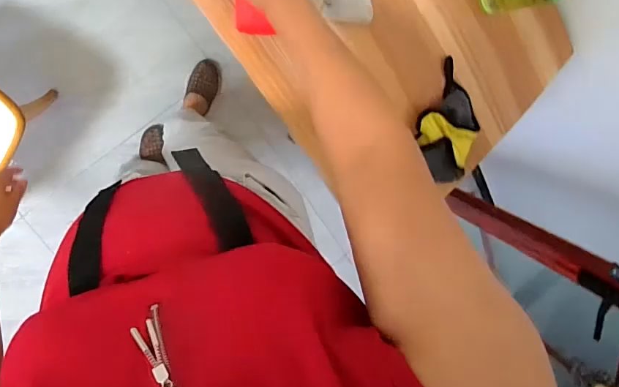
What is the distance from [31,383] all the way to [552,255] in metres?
0.985

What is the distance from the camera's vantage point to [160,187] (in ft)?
1.465

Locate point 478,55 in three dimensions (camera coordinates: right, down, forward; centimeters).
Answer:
(30.9, -22.0, 73.4)

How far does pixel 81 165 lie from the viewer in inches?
51.04

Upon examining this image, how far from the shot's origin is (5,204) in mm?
512

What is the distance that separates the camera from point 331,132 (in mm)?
410

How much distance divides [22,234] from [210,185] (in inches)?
45.10

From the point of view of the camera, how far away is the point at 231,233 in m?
0.380

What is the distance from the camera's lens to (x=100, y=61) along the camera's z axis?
117.1 centimetres

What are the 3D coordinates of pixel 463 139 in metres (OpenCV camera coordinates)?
(0.268, -0.079, 0.743)

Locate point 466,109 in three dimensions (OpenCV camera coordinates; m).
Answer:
(0.271, -0.126, 0.723)

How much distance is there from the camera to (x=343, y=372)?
0.237 m

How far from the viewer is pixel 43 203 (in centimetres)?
125.9

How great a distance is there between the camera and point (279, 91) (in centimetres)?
63.4
